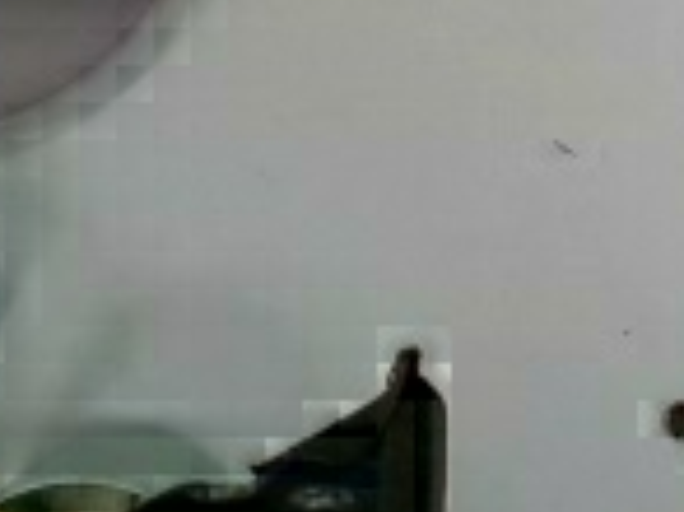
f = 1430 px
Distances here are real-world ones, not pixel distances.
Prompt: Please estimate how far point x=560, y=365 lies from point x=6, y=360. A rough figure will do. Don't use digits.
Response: two hundred nineteen millimetres

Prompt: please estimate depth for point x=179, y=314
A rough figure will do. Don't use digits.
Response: five hundred eighty-five millimetres

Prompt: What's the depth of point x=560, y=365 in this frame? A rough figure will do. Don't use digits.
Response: five hundred seventy-five millimetres

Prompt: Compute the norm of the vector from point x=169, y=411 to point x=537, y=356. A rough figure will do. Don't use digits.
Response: one hundred forty-eight millimetres

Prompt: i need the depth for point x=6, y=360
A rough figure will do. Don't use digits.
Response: five hundred eighty-seven millimetres

